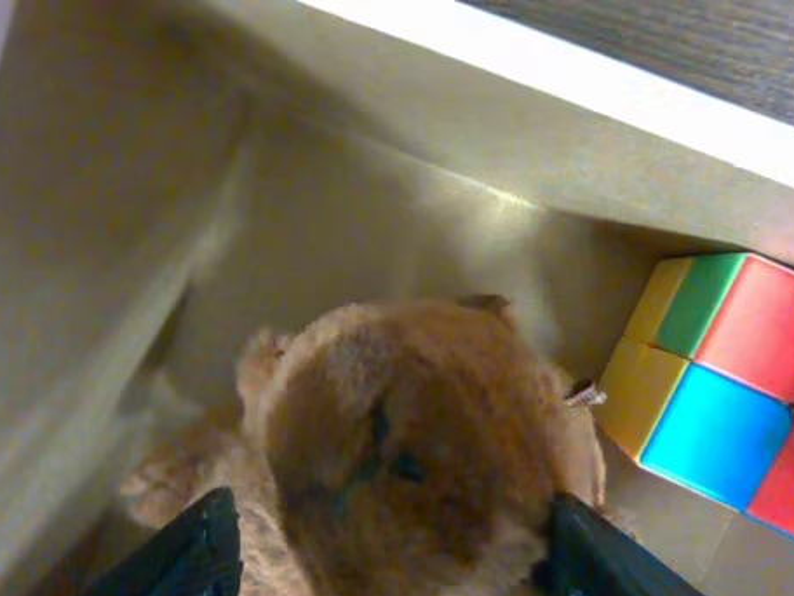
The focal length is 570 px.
Does the colourful cube @ column 721, row 429 lie closer than 3.7 cm to the tips of the claw? Answer: Nope
Is the brown plush toy left or right of the gripper, and by how much (centimeters)? Answer: right by 0.2
Work out how far the brown plush toy is from the camera's viewpoint. In centimeters, please. Digits only. Answer: 9.4
How far up or down in the gripper frame must the TCP shift to be aligned with the brown plush toy (centimeters)? Answer: up by 1.1
